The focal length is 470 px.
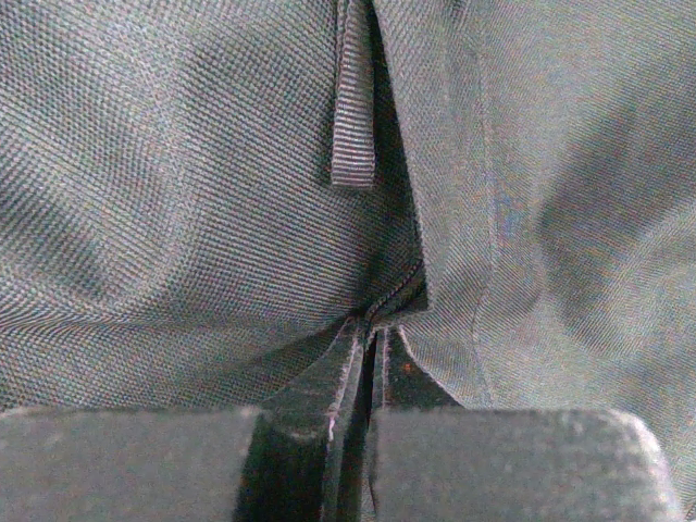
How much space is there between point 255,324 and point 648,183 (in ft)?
0.459

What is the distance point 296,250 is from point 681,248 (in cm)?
14.4

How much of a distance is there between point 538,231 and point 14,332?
0.146 metres

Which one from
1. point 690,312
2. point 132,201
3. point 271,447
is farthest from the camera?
point 690,312

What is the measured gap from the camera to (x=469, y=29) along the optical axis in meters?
0.125

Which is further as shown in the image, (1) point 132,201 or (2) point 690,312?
(2) point 690,312

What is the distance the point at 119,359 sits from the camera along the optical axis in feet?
0.398

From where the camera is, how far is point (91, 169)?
0.106 m

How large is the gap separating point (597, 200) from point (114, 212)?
14.4 centimetres

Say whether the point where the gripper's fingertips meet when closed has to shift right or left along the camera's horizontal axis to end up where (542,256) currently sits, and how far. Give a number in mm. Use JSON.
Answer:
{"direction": "right", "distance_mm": 58}

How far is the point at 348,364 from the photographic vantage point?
102 millimetres

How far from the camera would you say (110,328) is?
4.71 inches

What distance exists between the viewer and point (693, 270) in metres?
0.169

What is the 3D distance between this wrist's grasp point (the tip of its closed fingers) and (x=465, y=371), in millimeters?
35

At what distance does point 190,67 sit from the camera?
0.104 m

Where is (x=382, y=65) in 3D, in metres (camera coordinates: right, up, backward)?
(0.009, 0.048, -0.115)

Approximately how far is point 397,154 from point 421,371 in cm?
5.9

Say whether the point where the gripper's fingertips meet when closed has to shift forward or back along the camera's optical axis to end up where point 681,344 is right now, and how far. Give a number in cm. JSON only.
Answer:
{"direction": "forward", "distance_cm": 2.5}

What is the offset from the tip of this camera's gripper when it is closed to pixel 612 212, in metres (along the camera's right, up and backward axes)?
(0.084, 0.038, -0.007)

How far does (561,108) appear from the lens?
0.460 feet

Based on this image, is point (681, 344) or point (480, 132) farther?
point (681, 344)

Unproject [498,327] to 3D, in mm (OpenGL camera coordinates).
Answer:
(52, -23, -156)

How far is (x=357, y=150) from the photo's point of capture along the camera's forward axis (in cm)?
11.8

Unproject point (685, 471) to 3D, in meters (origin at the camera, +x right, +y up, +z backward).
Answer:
(0.152, -0.095, -0.194)

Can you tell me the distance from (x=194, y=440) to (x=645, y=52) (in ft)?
0.558

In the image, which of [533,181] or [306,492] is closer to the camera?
[306,492]

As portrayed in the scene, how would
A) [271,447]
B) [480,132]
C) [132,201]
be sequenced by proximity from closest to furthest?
[271,447]
[132,201]
[480,132]
